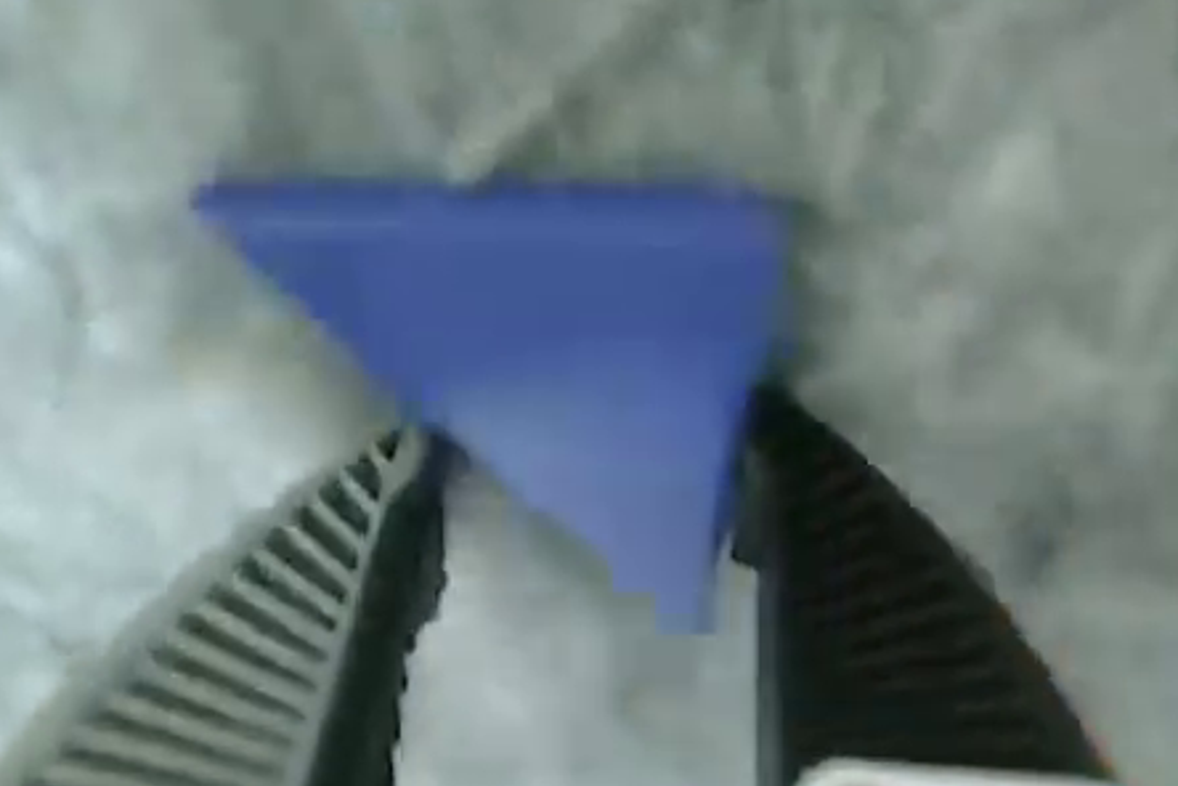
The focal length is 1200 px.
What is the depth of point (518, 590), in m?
0.120
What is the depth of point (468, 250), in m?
0.097
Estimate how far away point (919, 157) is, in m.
0.099
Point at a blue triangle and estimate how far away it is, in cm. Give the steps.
Position in the image: (579, 327)
Edges: (437, 426), (635, 187)
Size in the image = √((635 - 437)² + (426 - 187)²) = 310 px
True size ≈ 2.8 cm
Depth = focal length × true size / size in the image = 1200 × 2.8 / 310 = 10.8 cm
